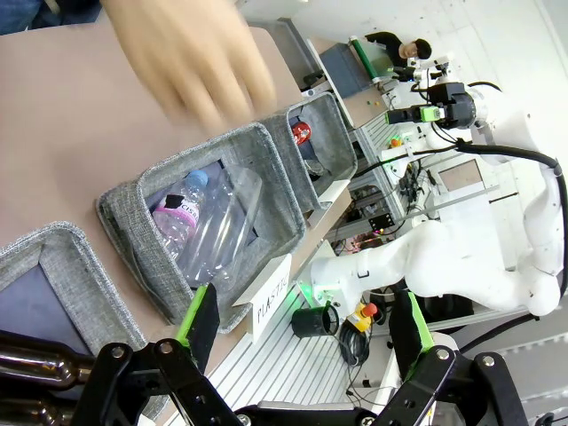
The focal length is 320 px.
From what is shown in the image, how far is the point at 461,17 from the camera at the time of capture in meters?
2.15

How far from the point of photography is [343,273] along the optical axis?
0.88 metres

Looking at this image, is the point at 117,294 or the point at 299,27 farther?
the point at 299,27

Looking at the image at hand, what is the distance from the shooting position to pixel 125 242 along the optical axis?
14.87 inches

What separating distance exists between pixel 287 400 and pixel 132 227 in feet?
2.07

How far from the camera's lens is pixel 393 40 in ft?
8.32

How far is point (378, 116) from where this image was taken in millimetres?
1997

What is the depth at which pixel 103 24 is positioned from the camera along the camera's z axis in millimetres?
434

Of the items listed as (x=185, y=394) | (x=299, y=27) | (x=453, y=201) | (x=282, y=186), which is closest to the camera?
(x=185, y=394)

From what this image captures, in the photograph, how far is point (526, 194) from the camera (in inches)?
96.76

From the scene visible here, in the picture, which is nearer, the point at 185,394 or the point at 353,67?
the point at 185,394

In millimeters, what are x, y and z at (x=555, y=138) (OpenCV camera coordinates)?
(2442, -709, 2093)

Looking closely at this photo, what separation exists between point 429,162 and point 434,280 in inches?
73.56

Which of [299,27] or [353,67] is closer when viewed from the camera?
[353,67]

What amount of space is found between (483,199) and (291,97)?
1904mm

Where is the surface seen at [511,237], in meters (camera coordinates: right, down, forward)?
(2.293, 0.199, 2.675)

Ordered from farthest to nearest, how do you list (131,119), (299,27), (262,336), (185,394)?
(299,27)
(262,336)
(131,119)
(185,394)

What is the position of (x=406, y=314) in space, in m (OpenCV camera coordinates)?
(0.051, 0.040, 0.123)

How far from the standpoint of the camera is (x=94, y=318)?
0.32 meters

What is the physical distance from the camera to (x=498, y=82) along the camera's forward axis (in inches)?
87.14

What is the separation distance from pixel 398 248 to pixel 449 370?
2.513ft

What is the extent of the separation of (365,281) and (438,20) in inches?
105.18

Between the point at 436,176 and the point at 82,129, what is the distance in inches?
94.35
